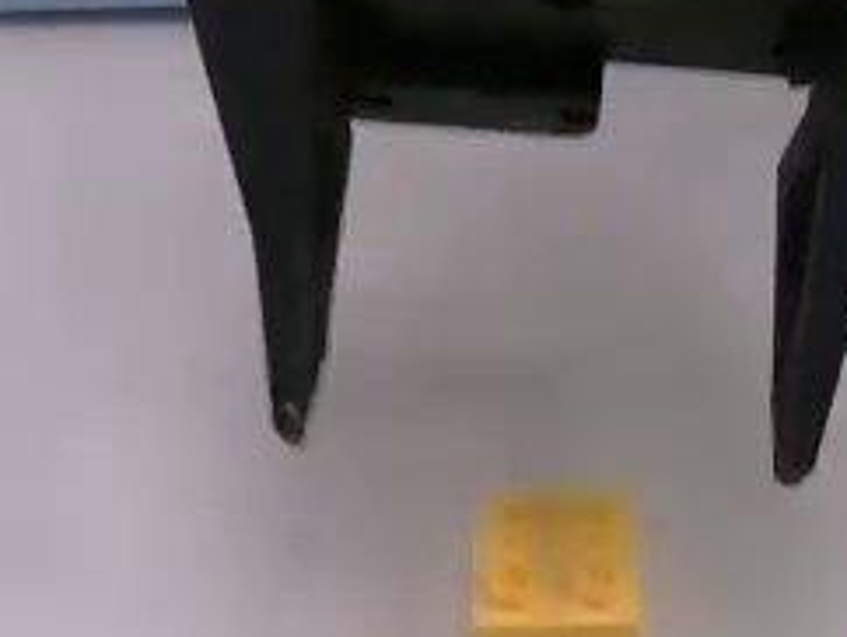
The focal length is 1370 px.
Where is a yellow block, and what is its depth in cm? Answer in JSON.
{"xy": [554, 551], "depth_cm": 27.2}
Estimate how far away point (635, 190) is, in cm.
39.7
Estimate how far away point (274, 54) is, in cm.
21.8
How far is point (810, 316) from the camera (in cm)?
22.6
